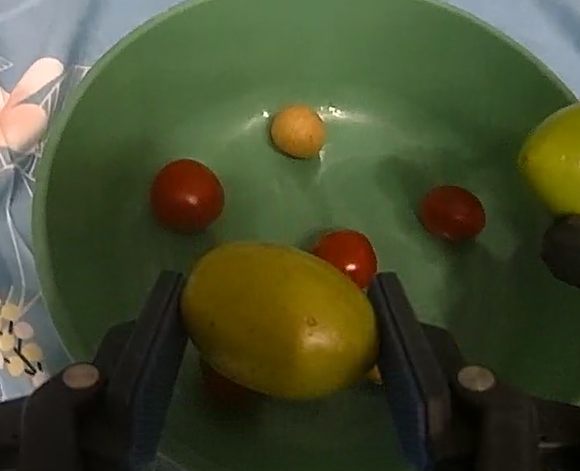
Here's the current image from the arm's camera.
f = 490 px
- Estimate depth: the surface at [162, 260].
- 205 mm or so.
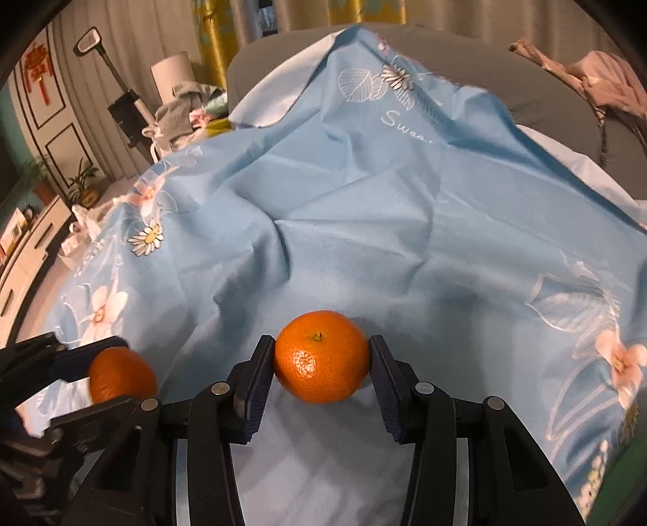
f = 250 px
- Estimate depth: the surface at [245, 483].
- 103 mm or so.
